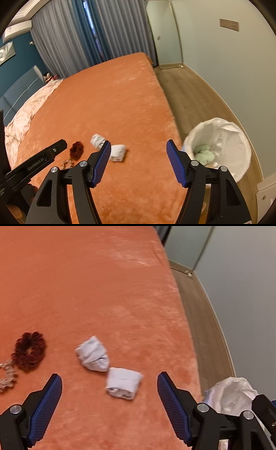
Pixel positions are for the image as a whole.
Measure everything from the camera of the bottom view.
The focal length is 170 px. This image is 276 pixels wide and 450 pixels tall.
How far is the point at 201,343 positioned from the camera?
51.84 inches

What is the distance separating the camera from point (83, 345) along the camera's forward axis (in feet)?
1.012

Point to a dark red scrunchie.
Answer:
[29,352]

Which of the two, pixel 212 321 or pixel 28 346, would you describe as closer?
pixel 28 346

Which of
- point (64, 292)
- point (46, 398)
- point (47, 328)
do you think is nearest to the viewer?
point (46, 398)

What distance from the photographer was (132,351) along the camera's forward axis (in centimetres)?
40.2

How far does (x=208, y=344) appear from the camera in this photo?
1345 millimetres

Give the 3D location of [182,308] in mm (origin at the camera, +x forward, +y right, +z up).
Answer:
(608, 165, 106)

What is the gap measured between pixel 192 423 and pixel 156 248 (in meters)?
0.990

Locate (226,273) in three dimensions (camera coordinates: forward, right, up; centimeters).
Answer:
(142.8, 90.7, 60.8)

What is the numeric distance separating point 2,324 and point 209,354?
1338 millimetres

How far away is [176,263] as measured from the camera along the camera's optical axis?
2009mm

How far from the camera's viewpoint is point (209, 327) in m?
1.495

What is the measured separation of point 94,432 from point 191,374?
28.3cm

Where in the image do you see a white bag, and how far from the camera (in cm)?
[229,393], 48.3 cm

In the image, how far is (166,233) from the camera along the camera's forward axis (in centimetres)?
170.3

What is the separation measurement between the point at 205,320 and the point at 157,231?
1.127m

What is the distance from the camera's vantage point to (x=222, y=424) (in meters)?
0.074

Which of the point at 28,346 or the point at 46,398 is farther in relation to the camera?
the point at 28,346
